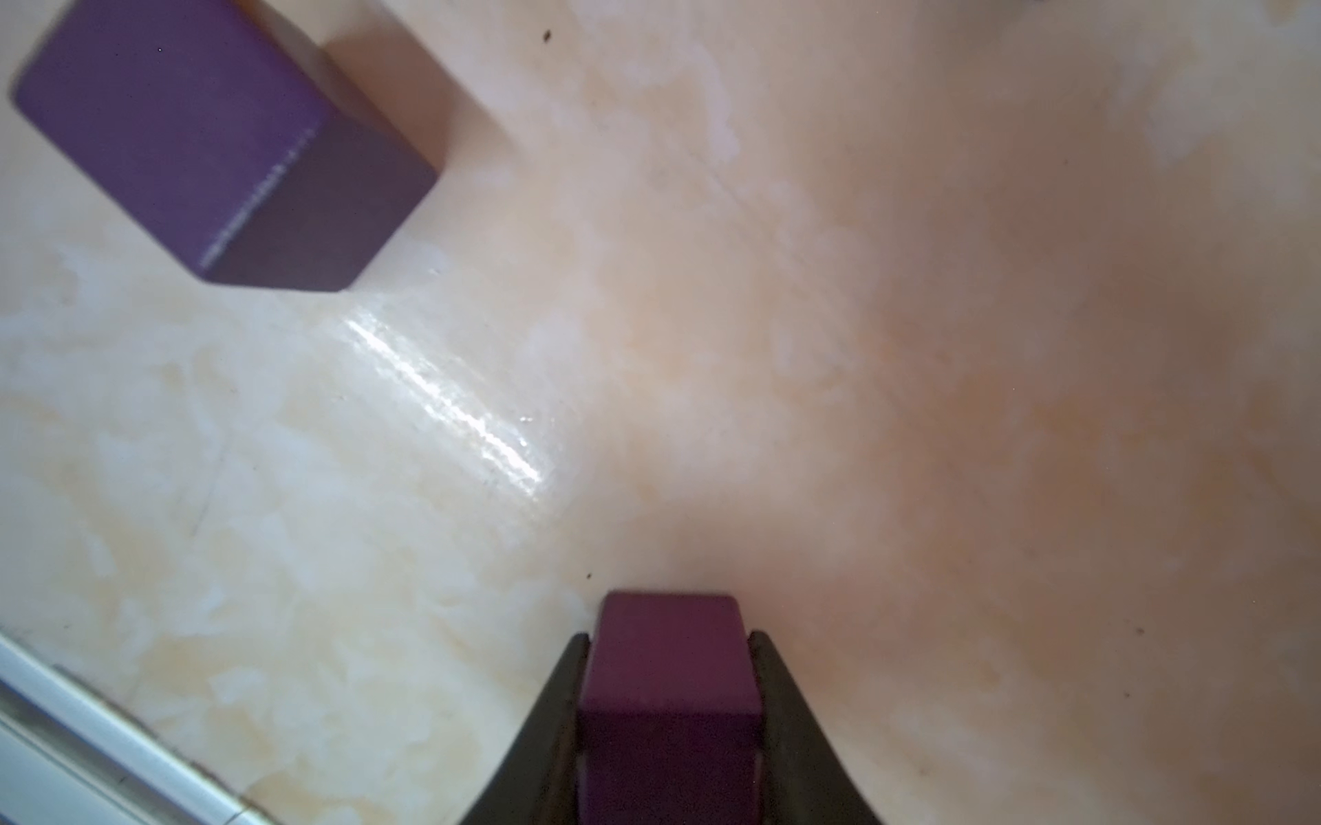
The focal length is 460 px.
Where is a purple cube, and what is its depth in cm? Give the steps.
Pixel: (250, 159)
Endpoints: (139, 222), (291, 58)
Size in the image = sqrt((291 - 139)^2 + (222 - 58)^2) = 224 px
Actual size ≈ 2.9 cm
Depth = focal length * actual size / size in the image = 460 * 2.9 / 224 = 6.0 cm
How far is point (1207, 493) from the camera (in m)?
0.100
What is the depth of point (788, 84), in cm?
8.7
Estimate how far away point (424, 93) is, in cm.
8.6
